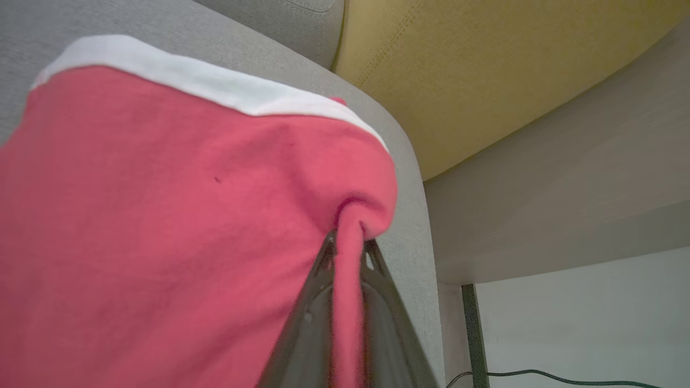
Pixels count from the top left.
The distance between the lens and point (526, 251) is 455 mm.
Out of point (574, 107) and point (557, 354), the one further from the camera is point (557, 354).
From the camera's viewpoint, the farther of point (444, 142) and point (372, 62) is point (444, 142).
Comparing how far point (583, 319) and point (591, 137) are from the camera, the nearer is point (591, 137).
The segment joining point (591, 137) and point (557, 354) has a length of 463 mm.
